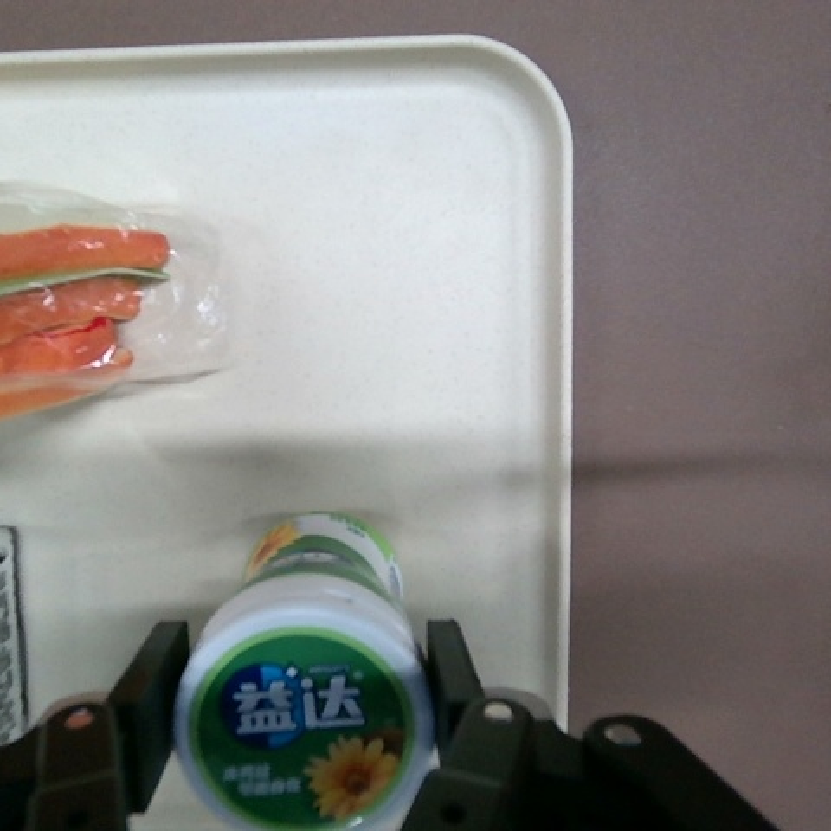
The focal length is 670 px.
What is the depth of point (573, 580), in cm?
22.5
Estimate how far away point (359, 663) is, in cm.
13.3
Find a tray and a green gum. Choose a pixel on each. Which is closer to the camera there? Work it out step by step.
Tray: pixel (485, 260), depth ≈ 21.3 cm
Green gum: pixel (303, 686), depth ≈ 13.4 cm
Depths: 13.4 < 21.3
Answer: green gum
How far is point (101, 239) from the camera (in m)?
0.18
